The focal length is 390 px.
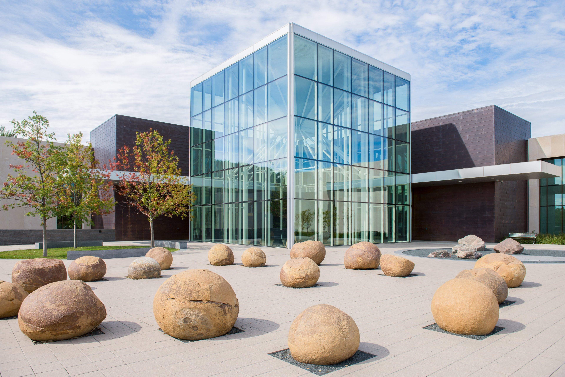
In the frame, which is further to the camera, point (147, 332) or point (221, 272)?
point (221, 272)

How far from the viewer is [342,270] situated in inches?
557

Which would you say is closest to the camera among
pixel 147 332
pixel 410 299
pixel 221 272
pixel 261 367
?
pixel 261 367

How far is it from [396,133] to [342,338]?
89.3 ft

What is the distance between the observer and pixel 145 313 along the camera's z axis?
7875mm

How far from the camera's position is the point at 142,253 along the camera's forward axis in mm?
20703

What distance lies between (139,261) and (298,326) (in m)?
8.92

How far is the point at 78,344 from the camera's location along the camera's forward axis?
19.4 feet

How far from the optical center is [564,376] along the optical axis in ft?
15.3

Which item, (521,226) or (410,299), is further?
(521,226)

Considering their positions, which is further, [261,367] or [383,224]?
[383,224]

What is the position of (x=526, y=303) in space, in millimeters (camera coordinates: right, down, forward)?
(5411, 2547, 8703)

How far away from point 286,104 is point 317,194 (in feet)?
19.3

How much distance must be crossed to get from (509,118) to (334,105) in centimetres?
1721

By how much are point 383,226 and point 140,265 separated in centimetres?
2042

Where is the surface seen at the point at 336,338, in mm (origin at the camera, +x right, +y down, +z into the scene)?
(691, 1926, 5035)

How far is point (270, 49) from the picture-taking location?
25531 millimetres

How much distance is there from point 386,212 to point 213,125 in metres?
14.8

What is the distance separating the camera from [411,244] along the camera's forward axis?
28875 mm

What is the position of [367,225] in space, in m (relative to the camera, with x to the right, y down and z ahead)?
(5.97, 2.61, 27.72)

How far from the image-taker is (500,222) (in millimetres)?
31297

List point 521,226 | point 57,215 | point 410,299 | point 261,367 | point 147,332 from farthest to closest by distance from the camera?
point 521,226
point 57,215
point 410,299
point 147,332
point 261,367

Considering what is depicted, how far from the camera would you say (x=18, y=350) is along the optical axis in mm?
5648
